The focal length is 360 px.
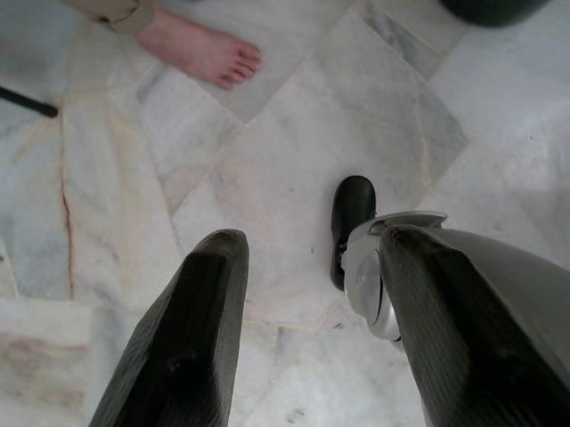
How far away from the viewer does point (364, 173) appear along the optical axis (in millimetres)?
663

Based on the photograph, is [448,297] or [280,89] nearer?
[448,297]

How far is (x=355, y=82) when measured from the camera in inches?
26.38

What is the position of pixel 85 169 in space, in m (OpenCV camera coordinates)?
(-0.396, -0.080, 0.706)

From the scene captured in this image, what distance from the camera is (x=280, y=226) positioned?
0.668m

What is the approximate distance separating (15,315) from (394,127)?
32.03 inches

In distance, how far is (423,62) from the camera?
666 mm

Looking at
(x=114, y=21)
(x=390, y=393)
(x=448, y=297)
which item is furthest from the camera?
(x=390, y=393)

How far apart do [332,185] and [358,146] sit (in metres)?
0.086

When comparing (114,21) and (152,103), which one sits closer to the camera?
(114,21)

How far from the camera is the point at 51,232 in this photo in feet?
2.324

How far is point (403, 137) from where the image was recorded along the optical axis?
66.2 centimetres

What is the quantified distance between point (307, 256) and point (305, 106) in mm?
279

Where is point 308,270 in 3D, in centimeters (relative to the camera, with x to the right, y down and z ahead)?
(3.9, 11.1, 66.3)

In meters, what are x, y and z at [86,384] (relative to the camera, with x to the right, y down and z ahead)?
(-0.385, 0.337, 0.691)

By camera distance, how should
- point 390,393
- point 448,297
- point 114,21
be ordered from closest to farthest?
1. point 448,297
2. point 114,21
3. point 390,393

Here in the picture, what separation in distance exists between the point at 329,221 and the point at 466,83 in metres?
0.357

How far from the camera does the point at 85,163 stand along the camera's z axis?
70.7 centimetres

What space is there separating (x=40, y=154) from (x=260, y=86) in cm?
45.8

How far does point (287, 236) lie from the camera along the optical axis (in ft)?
2.188

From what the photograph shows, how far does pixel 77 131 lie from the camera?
0.711 meters

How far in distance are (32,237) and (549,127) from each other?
1004 mm
